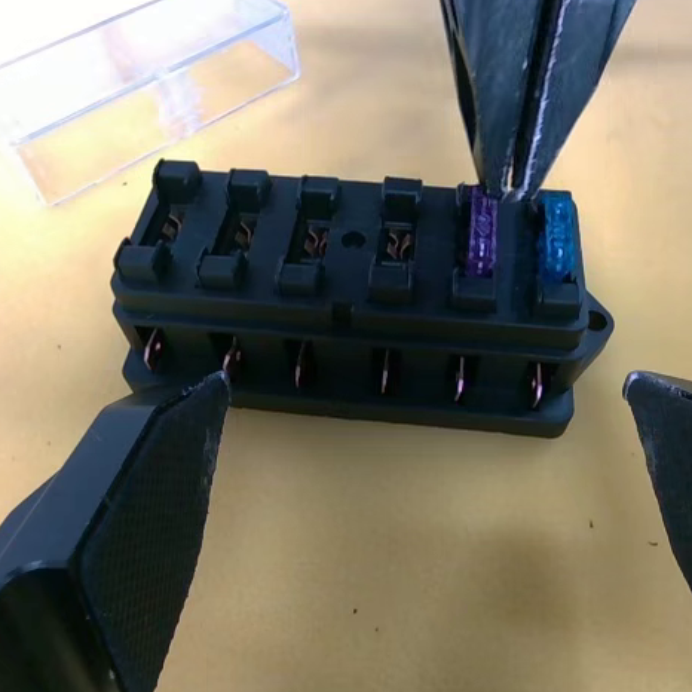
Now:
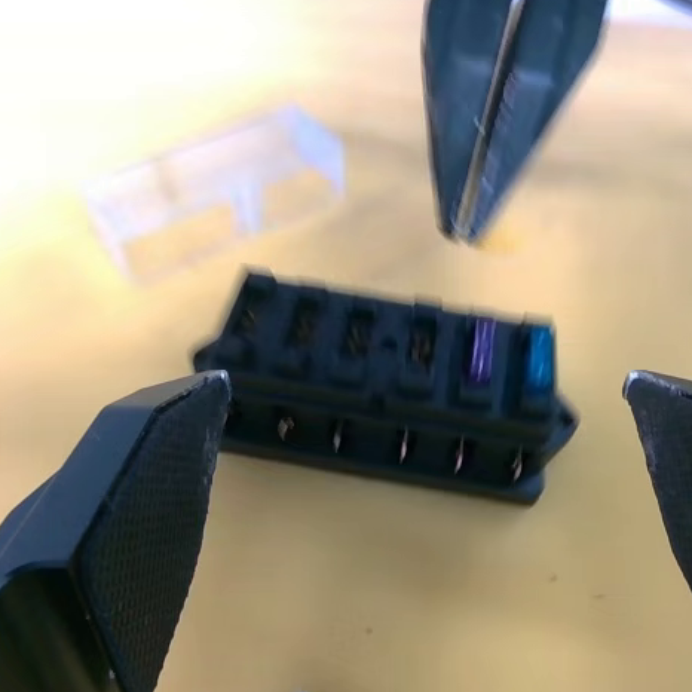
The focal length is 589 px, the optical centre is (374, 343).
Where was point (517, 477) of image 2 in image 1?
[538, 399]
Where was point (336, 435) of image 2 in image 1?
[297, 366]
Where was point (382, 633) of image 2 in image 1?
[373, 617]
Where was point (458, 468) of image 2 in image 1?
[459, 394]
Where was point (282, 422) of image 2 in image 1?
[228, 355]
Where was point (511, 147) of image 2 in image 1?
moved
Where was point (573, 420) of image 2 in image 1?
[607, 324]
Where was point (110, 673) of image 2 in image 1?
on the gripper
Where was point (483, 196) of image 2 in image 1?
moved
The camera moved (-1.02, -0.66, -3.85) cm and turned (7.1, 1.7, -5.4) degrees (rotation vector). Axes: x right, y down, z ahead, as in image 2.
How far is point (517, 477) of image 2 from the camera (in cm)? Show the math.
In image 1: (538, 399)
Lens distortion: small
Corrected for the turn = (538, 399) rotated by (-7.1, -1.7, 5.4) degrees = (513, 488)
Shift in y = 488 − 477 = 11 px
Pixels from centre = 488 − 343 = 145 px
Depth = (focal length × move down − pixels from centre × move ahead) ÷ shift = (589 × (-0.66) − 145 × (-3.85)) ÷ 11 = (-388.74 − (-558.25)) ÷ 11 = 169.51 ÷ 11 = 15.4 cm
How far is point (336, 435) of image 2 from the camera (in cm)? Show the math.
In image 1: (297, 366)
Lens distortion: small
Corrected for the turn = (297, 366) rotated by (-7.1, -1.7, 5.4) degrees = (273, 432)
Shift in x = 273 − 336 = -63 px
Pixels from centre = 273 − 374 = -101 px
Depth = (focal length × move right − pixels from centre × move ahead) ÷ shift = (589 × (-1.02) − (-101) × (-3.85)) ÷ (-63) = (-600.78 − 388.85) ÷ (-63) = -989.63 ÷ (-63) = 15.7 cm
